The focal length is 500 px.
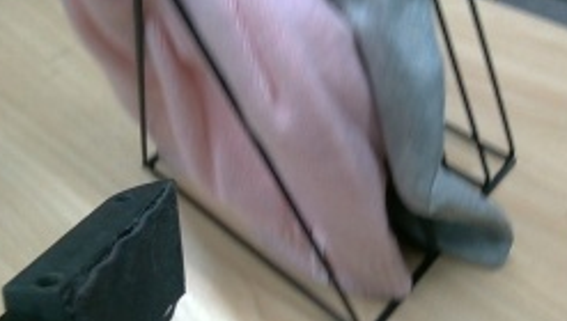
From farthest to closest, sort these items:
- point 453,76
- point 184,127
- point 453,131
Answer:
1. point 453,76
2. point 453,131
3. point 184,127

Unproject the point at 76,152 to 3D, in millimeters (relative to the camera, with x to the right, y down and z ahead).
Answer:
(-143, -5, 367)

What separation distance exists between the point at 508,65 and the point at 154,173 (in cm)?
27.7

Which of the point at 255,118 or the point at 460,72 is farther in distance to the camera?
the point at 460,72

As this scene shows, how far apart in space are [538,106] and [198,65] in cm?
25.4

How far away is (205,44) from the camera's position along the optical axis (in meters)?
0.202

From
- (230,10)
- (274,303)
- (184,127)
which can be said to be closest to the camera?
(230,10)

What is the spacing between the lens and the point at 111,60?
25.7cm

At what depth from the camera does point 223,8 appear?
0.190 metres

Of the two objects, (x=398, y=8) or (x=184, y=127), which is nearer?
(x=398, y=8)

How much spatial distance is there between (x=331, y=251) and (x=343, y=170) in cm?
5.4

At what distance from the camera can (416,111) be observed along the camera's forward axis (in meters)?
0.206

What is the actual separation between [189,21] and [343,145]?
0.255ft

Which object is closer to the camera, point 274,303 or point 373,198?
point 373,198

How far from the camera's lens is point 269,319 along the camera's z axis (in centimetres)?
26.6

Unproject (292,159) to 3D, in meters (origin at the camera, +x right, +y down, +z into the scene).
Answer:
(0.004, 0.000, 0.215)

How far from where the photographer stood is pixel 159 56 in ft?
0.746

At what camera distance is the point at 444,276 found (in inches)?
10.58

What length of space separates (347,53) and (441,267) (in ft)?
0.464

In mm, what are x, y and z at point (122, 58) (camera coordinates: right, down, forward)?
(-76, -49, 252)

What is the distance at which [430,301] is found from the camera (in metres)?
0.260

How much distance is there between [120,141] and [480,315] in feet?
0.872

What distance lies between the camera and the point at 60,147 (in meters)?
0.372
